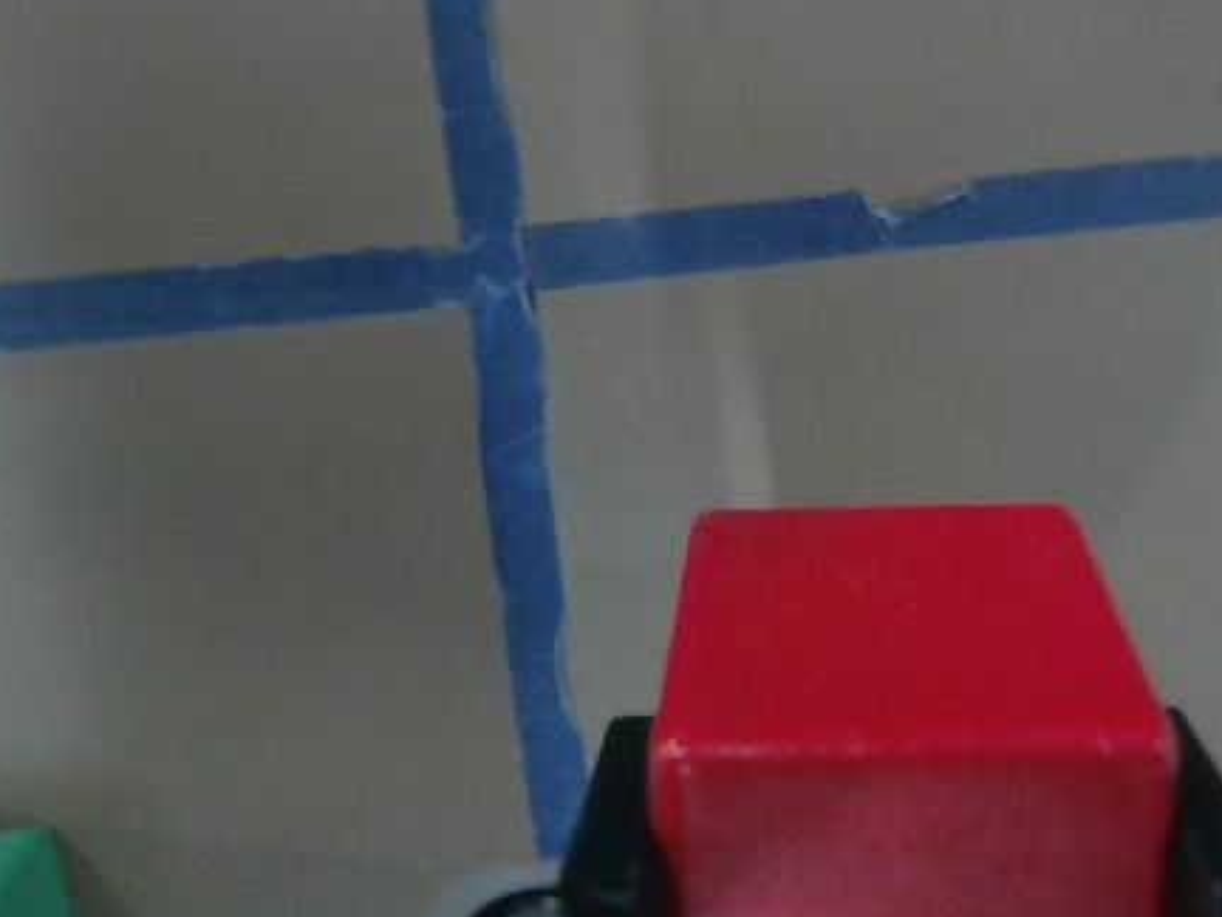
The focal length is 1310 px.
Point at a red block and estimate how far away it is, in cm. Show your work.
Position in the image: (915, 754)
Edge pixels: (652, 747), (1172, 747)
Span in the image = 1172 − 652 = 520 px
True span ≈ 5.3 cm
Distance from the camera = focal length × true span / span in the image = 1310 × 5.3 / 520 = 13.4 cm
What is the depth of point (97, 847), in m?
0.21
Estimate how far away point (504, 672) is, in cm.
20.8
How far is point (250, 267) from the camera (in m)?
0.19
